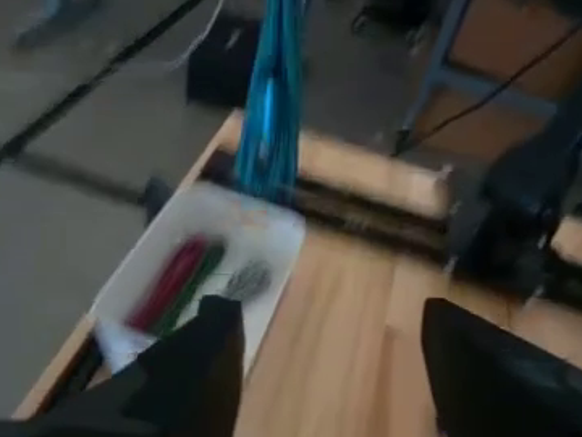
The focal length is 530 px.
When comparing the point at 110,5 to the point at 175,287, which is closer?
the point at 175,287

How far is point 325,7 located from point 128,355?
133.89 inches

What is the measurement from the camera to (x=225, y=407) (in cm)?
8.6

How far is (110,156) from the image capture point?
2027mm

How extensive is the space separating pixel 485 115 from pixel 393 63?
37.61 inches

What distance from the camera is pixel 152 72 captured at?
2522mm

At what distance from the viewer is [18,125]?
2.055 metres

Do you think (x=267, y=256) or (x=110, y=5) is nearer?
(x=267, y=256)

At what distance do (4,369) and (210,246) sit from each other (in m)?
1.066

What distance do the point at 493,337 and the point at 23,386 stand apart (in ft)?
4.832

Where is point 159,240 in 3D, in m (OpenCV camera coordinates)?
(-0.128, 0.021, 0.512)

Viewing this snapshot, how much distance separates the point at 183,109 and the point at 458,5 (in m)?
1.209

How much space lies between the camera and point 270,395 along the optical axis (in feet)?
1.585

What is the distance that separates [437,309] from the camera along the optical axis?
3.94 inches

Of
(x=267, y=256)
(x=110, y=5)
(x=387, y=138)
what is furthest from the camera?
(x=110, y=5)

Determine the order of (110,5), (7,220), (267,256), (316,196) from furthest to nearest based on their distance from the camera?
(110,5) > (7,220) > (316,196) > (267,256)

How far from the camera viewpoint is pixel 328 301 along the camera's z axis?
576 millimetres

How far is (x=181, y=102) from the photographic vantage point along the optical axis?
238.1 cm

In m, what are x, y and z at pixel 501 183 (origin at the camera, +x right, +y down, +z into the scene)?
(0.224, -0.037, 0.555)

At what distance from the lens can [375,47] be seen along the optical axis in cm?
314.3

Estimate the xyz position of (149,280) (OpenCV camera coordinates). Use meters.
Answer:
(-0.136, 0.060, 0.502)

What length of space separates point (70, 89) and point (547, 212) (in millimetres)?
2204

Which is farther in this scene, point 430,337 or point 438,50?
point 438,50
